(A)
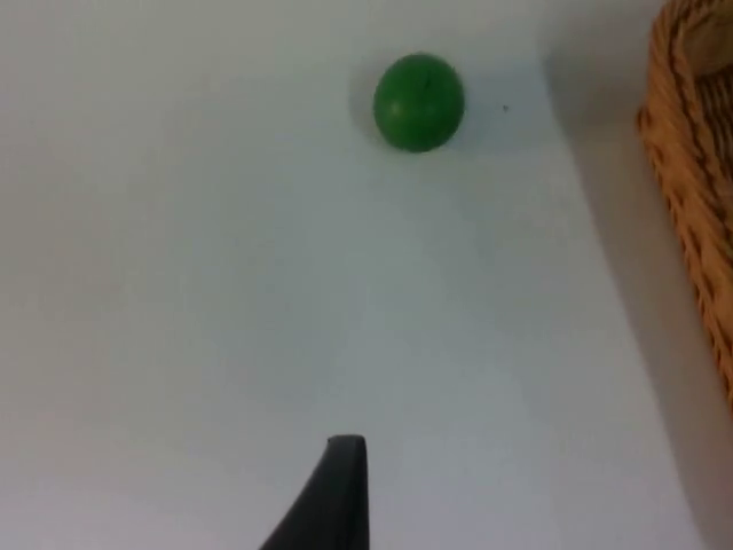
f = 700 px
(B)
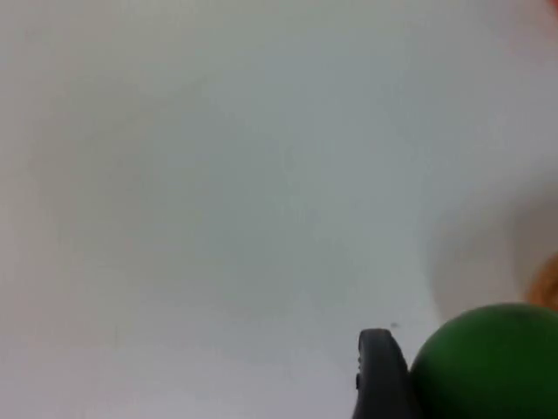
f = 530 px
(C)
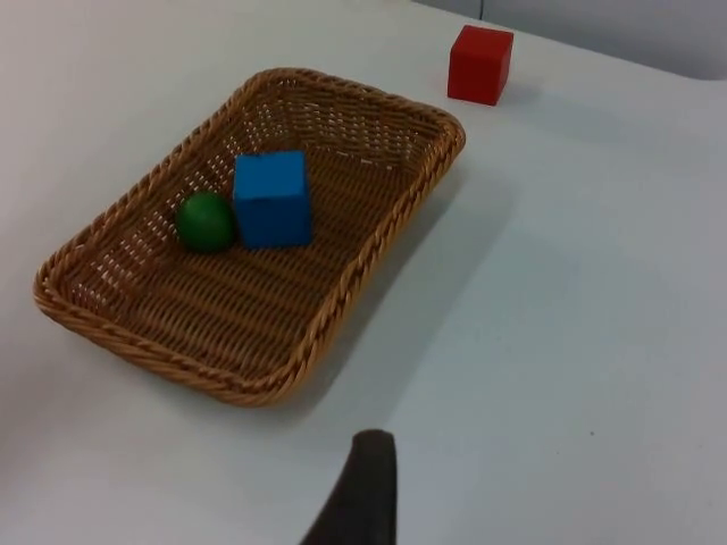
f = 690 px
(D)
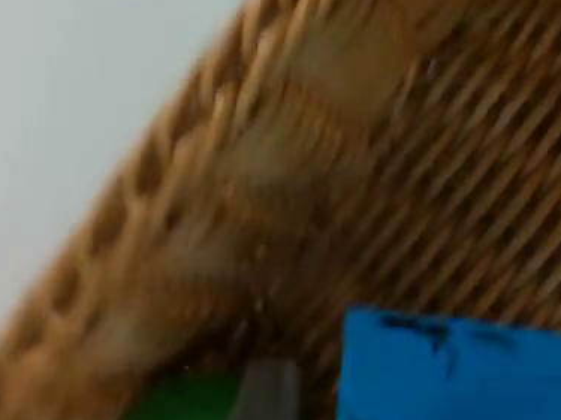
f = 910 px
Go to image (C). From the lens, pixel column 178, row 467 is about 0.423 meters away.
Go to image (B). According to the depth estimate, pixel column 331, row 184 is 0.303 meters from the camera.
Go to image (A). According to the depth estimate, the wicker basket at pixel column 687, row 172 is 0.316 meters from the camera.
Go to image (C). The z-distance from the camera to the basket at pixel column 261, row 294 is 0.494 meters.
